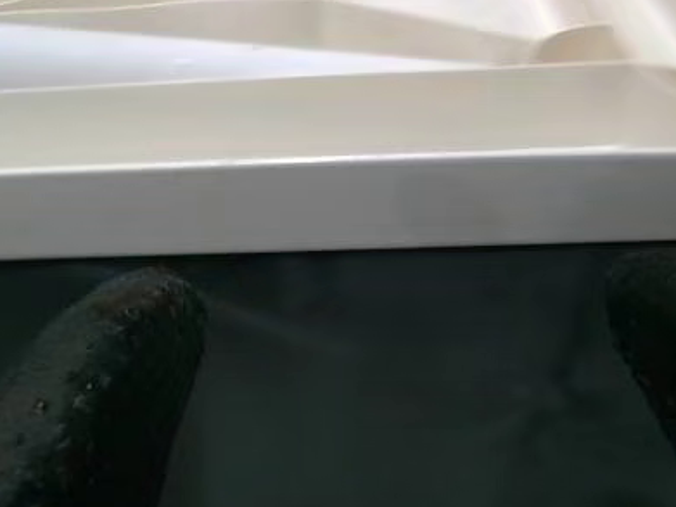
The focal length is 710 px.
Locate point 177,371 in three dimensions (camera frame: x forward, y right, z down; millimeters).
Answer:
(88, -20, 14)

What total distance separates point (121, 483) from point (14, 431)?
0.014 m

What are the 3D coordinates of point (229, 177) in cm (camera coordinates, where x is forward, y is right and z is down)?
(18.5, -2.8, -2.0)

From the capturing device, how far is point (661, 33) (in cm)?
26.1

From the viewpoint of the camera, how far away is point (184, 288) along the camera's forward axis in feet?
0.312

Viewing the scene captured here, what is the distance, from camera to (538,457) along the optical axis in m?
0.170

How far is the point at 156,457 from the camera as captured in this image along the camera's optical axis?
80 millimetres

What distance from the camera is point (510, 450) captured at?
0.172 meters

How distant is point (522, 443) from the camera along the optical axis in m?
0.173

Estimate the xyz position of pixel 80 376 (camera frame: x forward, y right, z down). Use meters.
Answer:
(0.069, -0.025, 0.012)

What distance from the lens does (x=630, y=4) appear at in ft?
0.928

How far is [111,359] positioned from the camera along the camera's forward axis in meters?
0.073

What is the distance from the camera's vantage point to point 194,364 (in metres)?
0.095
